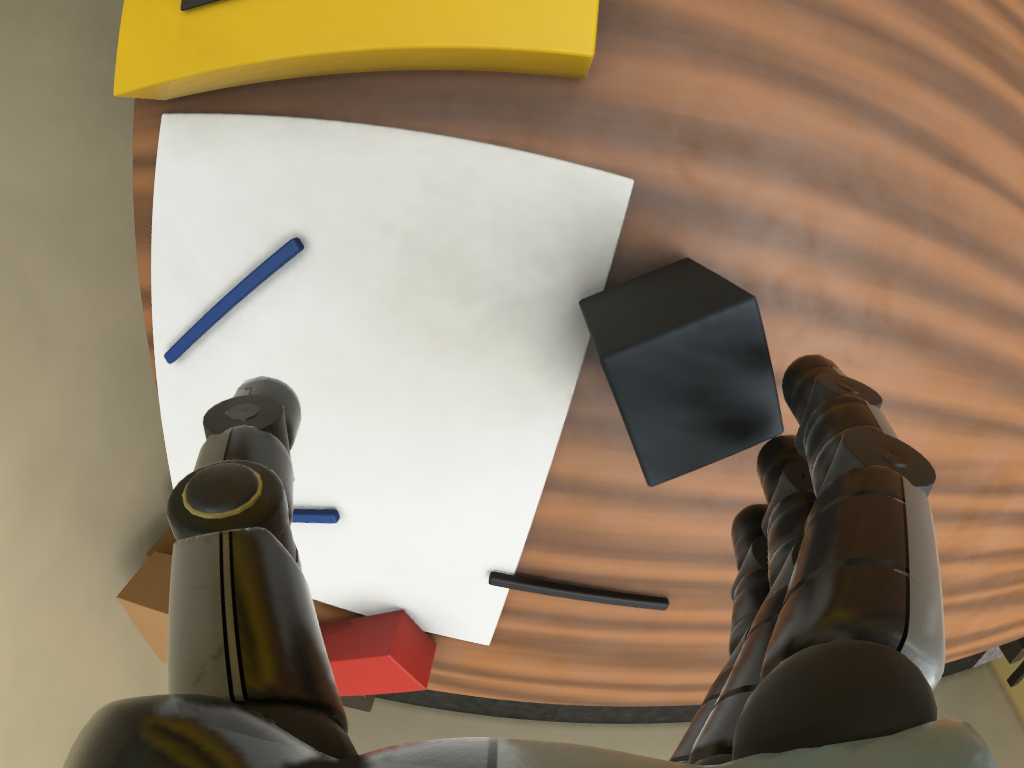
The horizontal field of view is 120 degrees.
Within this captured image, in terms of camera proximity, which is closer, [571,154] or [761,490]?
[571,154]

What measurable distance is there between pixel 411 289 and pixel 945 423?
362 millimetres

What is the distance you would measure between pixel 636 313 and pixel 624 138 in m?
0.09

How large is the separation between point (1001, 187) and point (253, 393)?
416 millimetres

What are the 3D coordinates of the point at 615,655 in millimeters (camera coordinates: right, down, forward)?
(84, 219, 349)

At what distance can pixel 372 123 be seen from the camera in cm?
21.0

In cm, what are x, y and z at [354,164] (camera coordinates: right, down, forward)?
(-7.7, -10.8, 21.6)

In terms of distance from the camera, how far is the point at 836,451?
8.7 cm

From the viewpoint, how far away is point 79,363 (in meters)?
0.73

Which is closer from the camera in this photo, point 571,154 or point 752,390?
point 752,390

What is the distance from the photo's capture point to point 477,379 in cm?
25.7

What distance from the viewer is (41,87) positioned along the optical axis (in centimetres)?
46.5

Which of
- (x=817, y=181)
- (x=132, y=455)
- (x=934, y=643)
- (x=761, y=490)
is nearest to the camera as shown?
(x=934, y=643)

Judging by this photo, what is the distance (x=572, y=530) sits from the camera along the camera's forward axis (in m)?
0.30

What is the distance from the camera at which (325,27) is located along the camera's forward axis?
0.15 metres

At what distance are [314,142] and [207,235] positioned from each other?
8.6 cm

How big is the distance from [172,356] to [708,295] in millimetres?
300

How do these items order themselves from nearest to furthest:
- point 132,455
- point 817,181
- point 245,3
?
point 245,3, point 817,181, point 132,455

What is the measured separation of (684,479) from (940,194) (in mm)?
237

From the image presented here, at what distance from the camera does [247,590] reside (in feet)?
0.23

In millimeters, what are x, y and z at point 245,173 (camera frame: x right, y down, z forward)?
(-142, -113, 219)

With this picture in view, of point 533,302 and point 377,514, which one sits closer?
point 533,302

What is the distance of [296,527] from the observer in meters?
0.31
